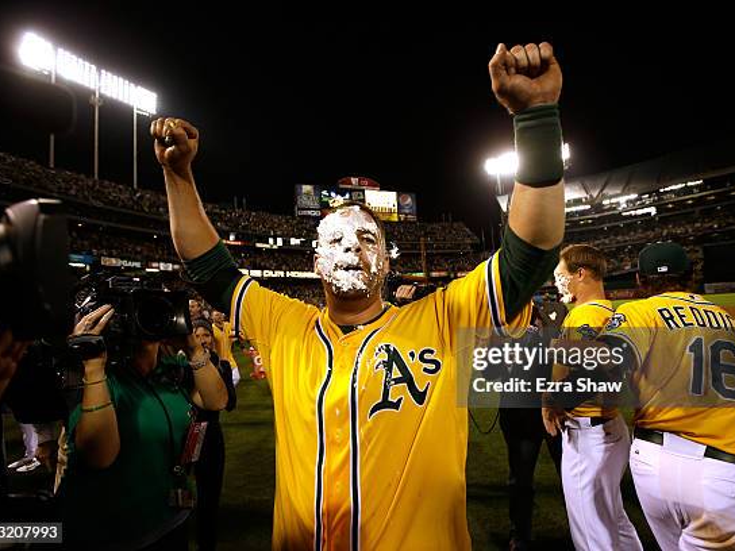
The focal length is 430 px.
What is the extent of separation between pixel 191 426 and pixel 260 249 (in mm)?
50883

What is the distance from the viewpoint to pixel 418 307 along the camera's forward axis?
178 cm

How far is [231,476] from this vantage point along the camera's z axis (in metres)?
5.67

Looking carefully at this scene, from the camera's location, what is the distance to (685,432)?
2.41 meters

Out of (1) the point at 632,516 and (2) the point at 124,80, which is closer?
(1) the point at 632,516

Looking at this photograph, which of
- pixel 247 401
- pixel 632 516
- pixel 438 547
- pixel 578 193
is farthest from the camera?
pixel 578 193

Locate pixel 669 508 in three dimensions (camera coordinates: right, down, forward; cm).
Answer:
(174, 134, 242)

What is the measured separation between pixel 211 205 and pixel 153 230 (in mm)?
11018

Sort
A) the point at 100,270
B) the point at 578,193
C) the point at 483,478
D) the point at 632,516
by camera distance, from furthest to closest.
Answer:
1. the point at 578,193
2. the point at 483,478
3. the point at 632,516
4. the point at 100,270

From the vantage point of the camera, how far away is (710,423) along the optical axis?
2.36 metres

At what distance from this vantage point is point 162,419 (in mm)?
2513

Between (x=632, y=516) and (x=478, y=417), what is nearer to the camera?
(x=632, y=516)

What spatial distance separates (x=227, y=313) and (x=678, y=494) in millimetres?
2657

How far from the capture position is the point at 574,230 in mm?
53273

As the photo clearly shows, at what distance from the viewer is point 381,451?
1.55 metres

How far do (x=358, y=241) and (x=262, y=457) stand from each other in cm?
563

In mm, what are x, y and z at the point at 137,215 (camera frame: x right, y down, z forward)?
(-20137, -5262, 38482)

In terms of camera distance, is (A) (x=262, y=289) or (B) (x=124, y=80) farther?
(B) (x=124, y=80)

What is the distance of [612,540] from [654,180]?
5581 cm

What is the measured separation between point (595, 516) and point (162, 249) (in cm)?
4449

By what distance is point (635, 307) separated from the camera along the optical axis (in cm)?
272

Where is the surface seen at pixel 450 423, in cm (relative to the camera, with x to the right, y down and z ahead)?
(31, 56, 161)

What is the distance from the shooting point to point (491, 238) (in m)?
64.3
